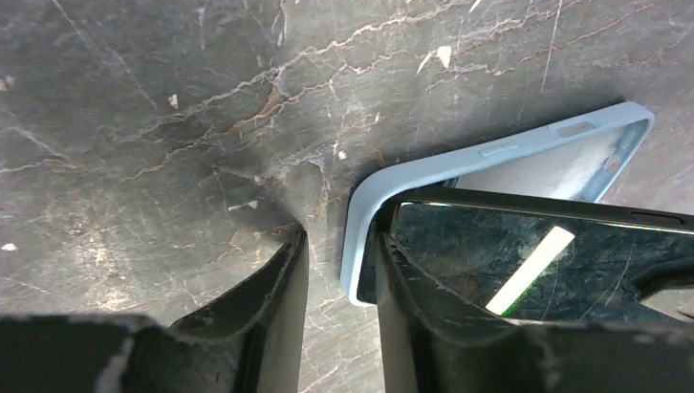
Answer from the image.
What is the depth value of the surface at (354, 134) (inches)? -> Maybe 4.9 inches.
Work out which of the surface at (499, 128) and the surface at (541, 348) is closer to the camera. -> The surface at (541, 348) is closest.
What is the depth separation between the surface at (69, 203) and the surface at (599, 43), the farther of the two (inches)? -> 1.9 inches more distance.
